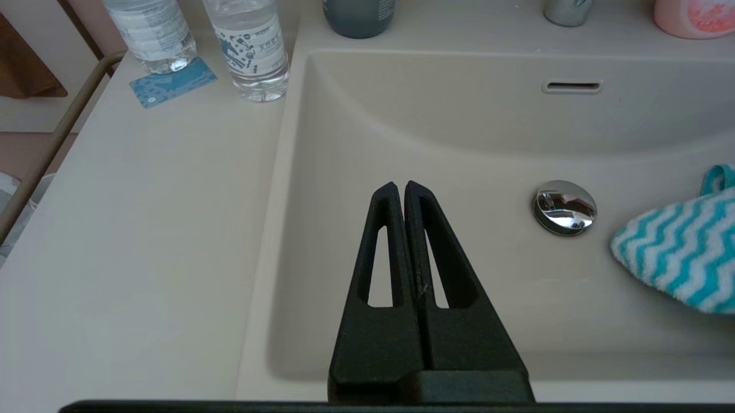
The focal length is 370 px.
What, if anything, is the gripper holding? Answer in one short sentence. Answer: The gripper isn't holding anything.
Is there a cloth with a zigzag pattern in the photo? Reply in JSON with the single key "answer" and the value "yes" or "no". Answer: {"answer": "yes"}
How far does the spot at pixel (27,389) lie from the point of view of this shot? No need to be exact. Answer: 26 centimeters
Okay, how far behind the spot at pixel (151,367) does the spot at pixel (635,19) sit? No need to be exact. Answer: 15 centimeters
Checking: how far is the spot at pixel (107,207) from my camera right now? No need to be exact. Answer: 34 centimeters
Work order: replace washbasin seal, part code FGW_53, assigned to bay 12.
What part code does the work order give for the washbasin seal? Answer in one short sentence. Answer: The part code is FGW_53.
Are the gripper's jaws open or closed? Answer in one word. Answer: Closed
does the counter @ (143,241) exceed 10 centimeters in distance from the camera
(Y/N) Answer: Y
